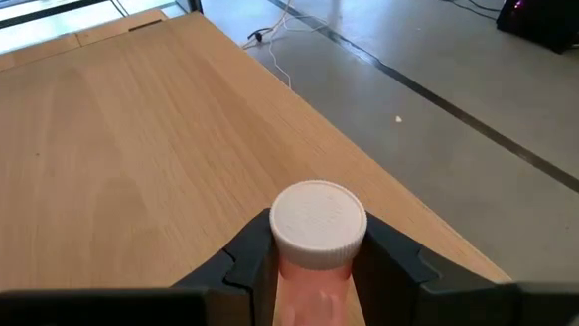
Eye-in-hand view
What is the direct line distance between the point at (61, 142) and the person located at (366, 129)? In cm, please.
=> No person in this image
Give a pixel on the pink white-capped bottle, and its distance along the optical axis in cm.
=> (316, 246), 7.8 centimetres
